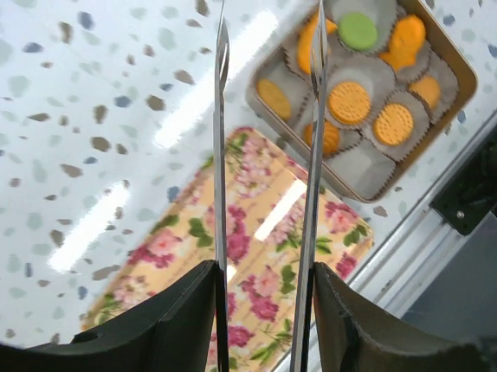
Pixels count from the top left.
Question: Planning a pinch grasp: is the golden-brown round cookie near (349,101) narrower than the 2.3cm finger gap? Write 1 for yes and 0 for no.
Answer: 0

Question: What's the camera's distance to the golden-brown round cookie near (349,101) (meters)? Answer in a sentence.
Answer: The estimated depth of the golden-brown round cookie near (349,101) from the camera is 0.372m.

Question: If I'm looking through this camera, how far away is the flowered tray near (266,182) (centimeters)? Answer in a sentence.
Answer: The distance from the camera to the flowered tray near (266,182) is 38.4cm.

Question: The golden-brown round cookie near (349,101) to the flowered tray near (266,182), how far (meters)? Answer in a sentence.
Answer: Between the golden-brown round cookie near (349,101) and the flowered tray near (266,182), the distance is 0.128m.

